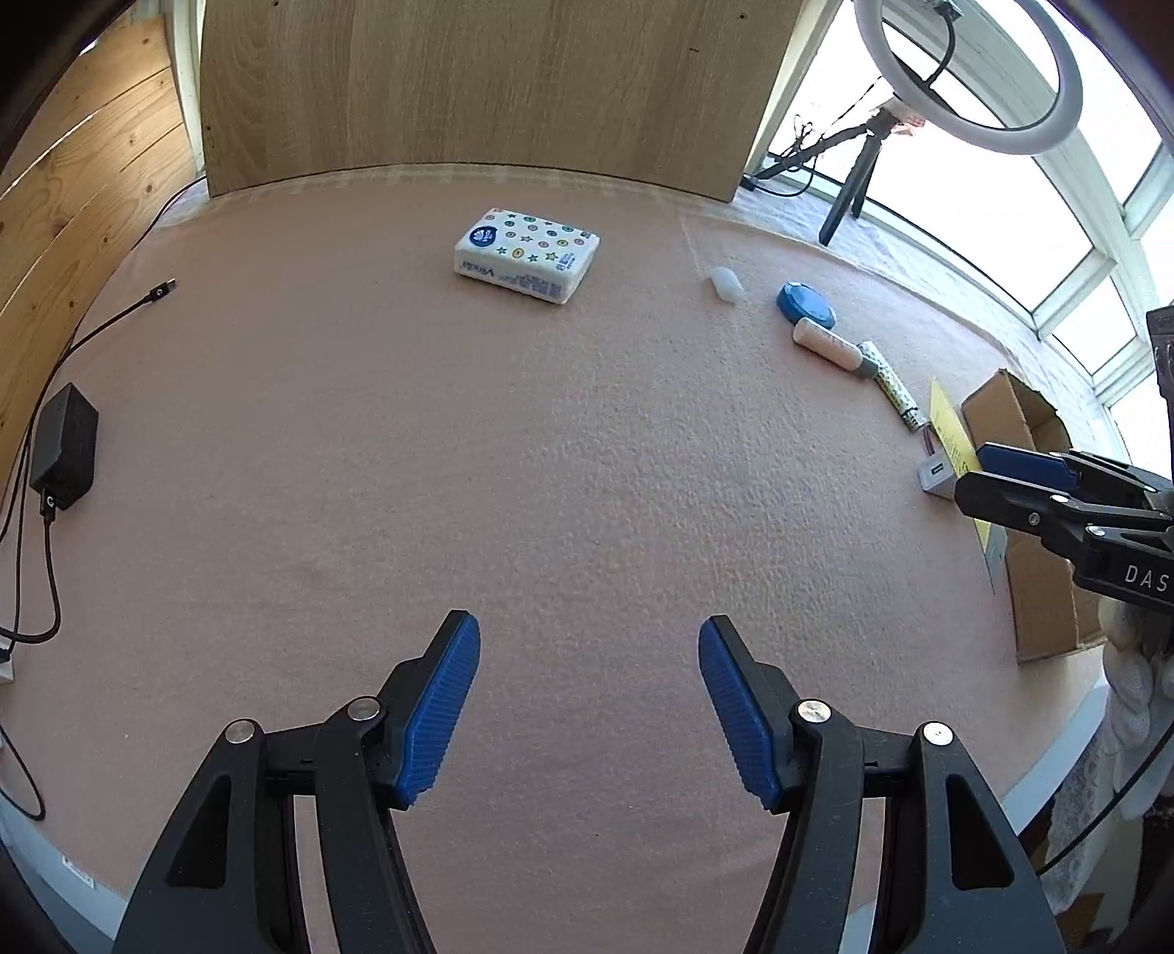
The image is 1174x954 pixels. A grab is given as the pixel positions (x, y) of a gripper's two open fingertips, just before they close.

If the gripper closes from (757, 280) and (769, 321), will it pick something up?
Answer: No

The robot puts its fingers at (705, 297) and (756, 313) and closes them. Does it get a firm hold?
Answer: No

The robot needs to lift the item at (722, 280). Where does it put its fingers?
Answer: [[699, 282], [751, 294]]

